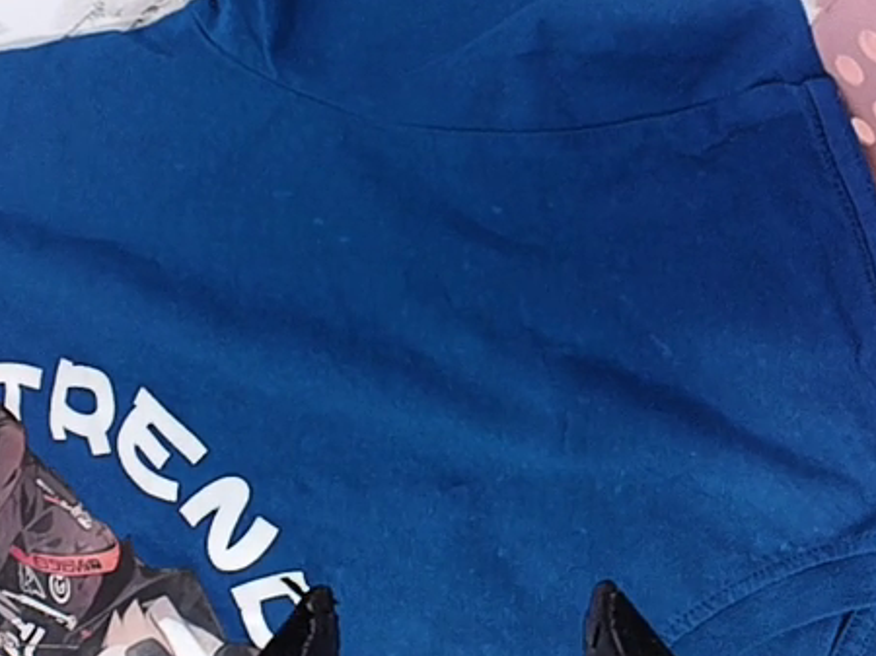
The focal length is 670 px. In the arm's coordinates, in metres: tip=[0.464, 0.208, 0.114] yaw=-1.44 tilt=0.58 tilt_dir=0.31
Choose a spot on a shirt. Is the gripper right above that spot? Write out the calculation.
Shirt: pixel (509, 257)
Where the gripper would land: (492, 508)
Offset right in the image ~ 0.006 m
Offset up in the image ~ 0.069 m
Image right, in the arm's axes = (cos(yaw), sin(yaw)) = (cos(-1.44), sin(-1.44)) = (0.130, -0.991)
Image up, in the arm's axes = (-sin(yaw), cos(yaw)) = (0.991, 0.130)
Move = offset right * image right + offset up * image up = 0.006 * (0.130, -0.991) + 0.069 * (0.991, 0.130) = (0.069, 0.003) m
Goal = tip + move = (0.464, 0.208) + (0.069, 0.003) = (0.533, 0.211) m
Distance to move = sqrt(0.069**2 + 0.003**2) = 0.069 m
Lined up (within 0.02 m)? 0.069 >= 0.02, so no
